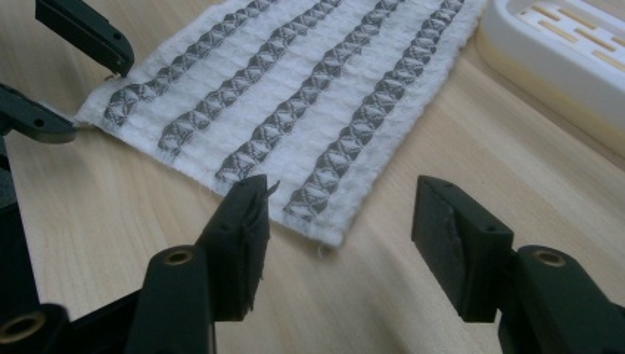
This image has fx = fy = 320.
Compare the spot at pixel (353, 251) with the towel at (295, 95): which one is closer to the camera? spot at pixel (353, 251)
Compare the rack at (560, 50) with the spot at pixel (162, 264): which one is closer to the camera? spot at pixel (162, 264)
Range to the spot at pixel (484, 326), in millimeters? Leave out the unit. 107
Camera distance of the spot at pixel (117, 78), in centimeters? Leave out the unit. 16.1
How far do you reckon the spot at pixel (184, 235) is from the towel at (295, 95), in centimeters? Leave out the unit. 8.5
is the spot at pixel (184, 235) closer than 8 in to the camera Yep
